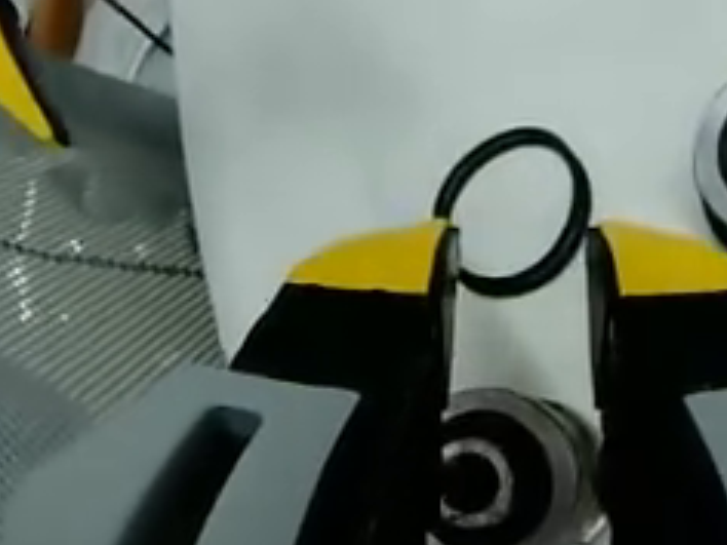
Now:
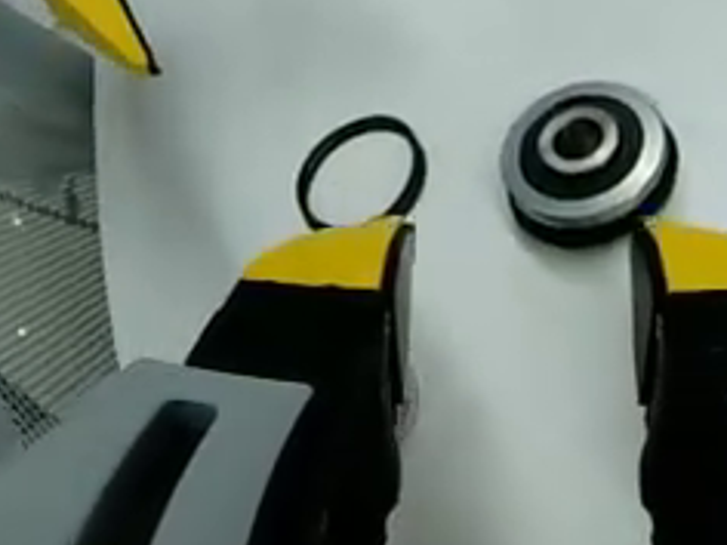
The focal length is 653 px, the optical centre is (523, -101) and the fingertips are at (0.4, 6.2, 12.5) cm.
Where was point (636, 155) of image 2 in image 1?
out of view
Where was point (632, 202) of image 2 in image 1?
out of view
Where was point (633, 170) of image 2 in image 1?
out of view
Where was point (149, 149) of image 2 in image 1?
[251, 193]
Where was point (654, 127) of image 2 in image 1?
out of view
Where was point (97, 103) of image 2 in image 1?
[185, 151]
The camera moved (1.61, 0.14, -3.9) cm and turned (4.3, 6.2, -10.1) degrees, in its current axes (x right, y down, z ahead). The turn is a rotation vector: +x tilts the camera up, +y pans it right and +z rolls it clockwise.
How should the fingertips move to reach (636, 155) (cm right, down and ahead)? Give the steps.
In image 1: out of view, so can't triangulate
Estimated depth: about 14.4 cm
Right of the camera: about 2.6 cm
Down from the camera: about 6.0 cm
Offset = (right, down, depth) - fingertips = (2.6, 6.0, 14.4) - (0.4, 6.2, 12.5) = (2.2, -0.2, 1.9) cm
Between the fingers? no
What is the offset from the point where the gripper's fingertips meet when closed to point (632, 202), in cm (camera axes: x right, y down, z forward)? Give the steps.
In image 1: out of view, so can't triangulate
Estimated depth: about 13.6 cm
Right of the camera: about 2.5 cm
Down from the camera: about 6.9 cm
Offset = (right, down, depth) - fingertips = (2.5, 6.9, 13.6) - (0.4, 6.2, 12.5) = (2.1, 0.7, 1.1) cm
Between the fingers? maybe
